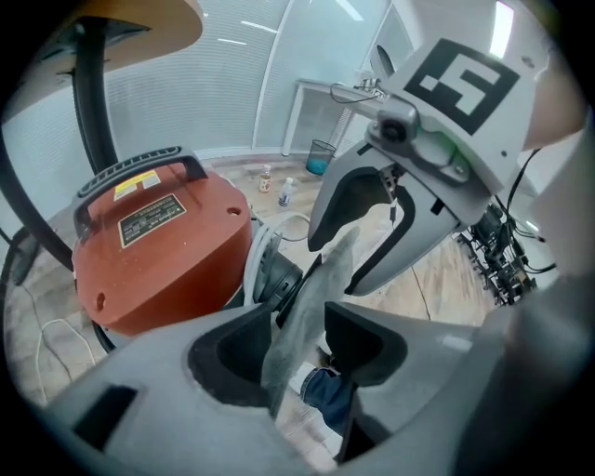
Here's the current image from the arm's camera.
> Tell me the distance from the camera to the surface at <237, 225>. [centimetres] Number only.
10.6
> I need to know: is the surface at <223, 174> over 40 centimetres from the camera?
Yes.
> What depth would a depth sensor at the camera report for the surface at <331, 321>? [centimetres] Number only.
8.3
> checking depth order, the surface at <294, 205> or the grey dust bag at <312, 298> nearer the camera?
grey dust bag at <312, 298>
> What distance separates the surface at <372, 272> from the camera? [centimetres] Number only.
9.3
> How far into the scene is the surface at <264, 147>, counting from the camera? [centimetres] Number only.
122.8
